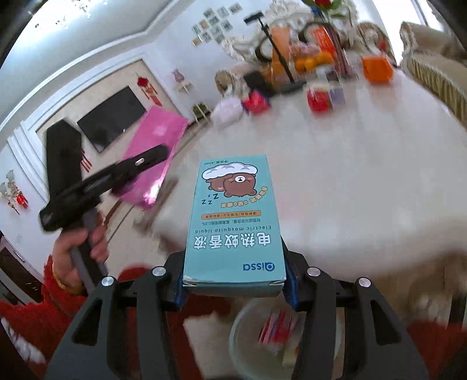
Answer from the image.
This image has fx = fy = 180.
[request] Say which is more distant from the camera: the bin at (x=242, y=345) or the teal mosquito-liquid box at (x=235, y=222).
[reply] the bin
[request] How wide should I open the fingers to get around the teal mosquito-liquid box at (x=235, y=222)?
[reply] about 4.6 cm
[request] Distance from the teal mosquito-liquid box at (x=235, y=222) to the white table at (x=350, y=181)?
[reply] about 16.6 cm
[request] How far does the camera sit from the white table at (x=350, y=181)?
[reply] about 18.1 cm
